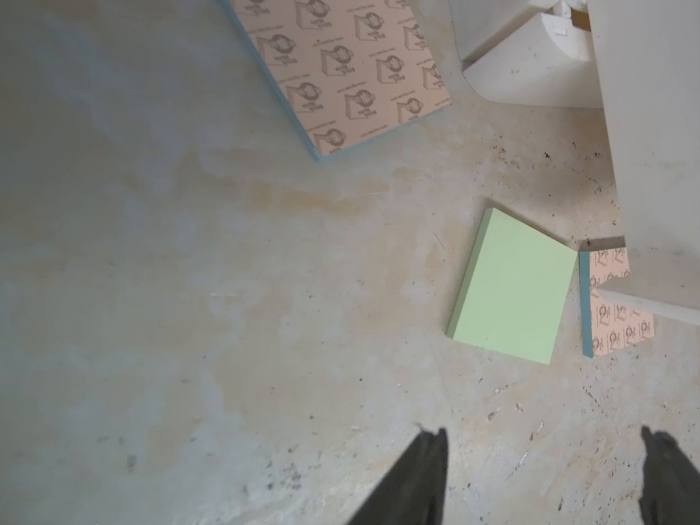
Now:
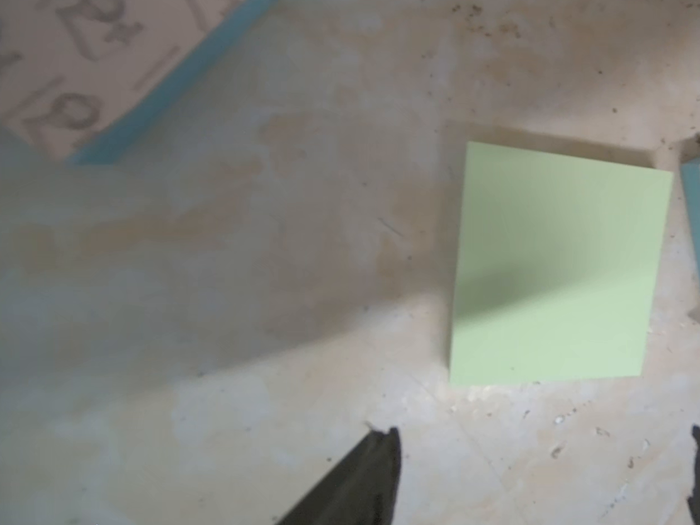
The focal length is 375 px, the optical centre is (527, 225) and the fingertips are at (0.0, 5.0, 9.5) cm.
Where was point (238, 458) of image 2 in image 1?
[309, 363]
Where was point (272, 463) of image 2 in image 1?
[326, 373]
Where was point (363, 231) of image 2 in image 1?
[425, 238]
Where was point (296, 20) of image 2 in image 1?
[427, 129]
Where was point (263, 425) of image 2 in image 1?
[332, 343]
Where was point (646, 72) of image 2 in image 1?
[569, 202]
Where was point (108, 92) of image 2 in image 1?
[350, 134]
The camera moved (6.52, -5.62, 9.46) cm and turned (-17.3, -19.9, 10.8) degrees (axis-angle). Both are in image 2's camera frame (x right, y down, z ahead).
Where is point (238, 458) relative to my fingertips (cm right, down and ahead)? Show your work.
Same point in image 1: (309, 363)
Lens distortion: small
Without the rotation = (309, 363) rotated by (17.3, 19.9, -10.8) degrees = (481, 256)
Shift in x = 481 − 238 = 243 px
Pixels from centre = 481 − 527 = -46 px
Depth = (focal length × move right − pixels from centre × move ahead) / shift = (375 × 6.52 − (-46) × 9.46) / 243 = (2445 − (-435.16)) / 243 = 2880.16 / 243 = 11.9 cm
Right of the camera ≈ -9.2 cm
Down from the camera ≈ 6.9 cm
From the fingertips = (right, down, depth) − fingertips = (-9.2, 6.9, 11.9) − (0.0, 5.0, 9.5) = (-9.2, 1.9, 2.4) cm
Would closing now pinch that exact spot? no
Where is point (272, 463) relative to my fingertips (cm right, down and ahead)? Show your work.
Same point in image 1: (326, 373)
Lens distortion: small
Without the rotation = (326, 373) rotated by (17.3, 19.9, -10.8) degrees = (496, 262)
Shift in x = 496 − 272 = 224 px
Pixels from centre = 496 − 527 = -31 px
Depth = (focal length × move right − pixels from centre × move ahead) / shift = (375 × 6.52 − (-31) × 9.46) / 224 = (2445 − (-293.26)) / 224 = 2738.26 / 224 = 12.2 cm
Right of the camera ≈ -8.4 cm
Down from the camera ≈ 7.3 cm
From the fingertips = (right, down, depth) − fingertips = (-8.4, 7.3, 12.2) − (0.0, 5.0, 9.5) = (-8.4, 2.3, 2.7) cm
Would closing now pinch that exact spot? no
